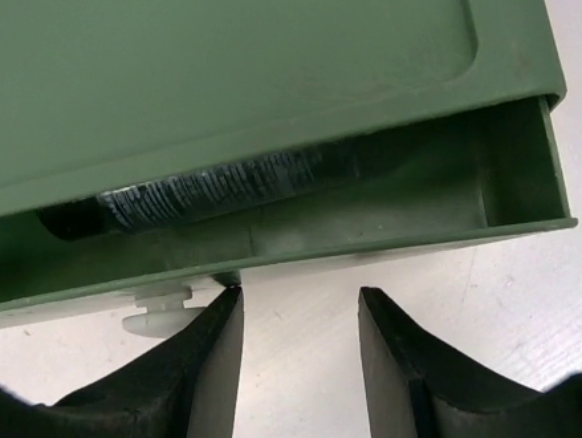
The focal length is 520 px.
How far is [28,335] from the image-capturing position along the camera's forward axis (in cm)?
35.3

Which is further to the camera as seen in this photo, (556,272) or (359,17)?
(556,272)

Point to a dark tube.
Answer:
(220, 186)

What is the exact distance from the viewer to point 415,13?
3.46 inches

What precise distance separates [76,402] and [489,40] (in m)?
0.085

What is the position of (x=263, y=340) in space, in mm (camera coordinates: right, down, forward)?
(-17, 73, 315)

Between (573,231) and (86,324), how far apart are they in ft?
0.990

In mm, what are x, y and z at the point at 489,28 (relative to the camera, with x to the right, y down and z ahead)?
(33, -31, 85)

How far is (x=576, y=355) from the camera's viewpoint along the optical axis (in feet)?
0.895

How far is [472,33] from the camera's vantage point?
0.281ft

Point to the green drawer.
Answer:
(271, 248)

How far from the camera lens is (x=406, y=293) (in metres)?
0.297

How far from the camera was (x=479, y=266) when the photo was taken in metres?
0.289

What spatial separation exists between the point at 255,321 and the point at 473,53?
0.253 metres

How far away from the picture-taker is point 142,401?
0.073 metres

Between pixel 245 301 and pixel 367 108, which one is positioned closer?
pixel 367 108

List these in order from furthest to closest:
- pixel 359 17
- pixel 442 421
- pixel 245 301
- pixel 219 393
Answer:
pixel 245 301 > pixel 219 393 > pixel 359 17 > pixel 442 421

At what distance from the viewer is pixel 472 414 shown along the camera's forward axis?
50 mm

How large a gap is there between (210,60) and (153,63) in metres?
0.012
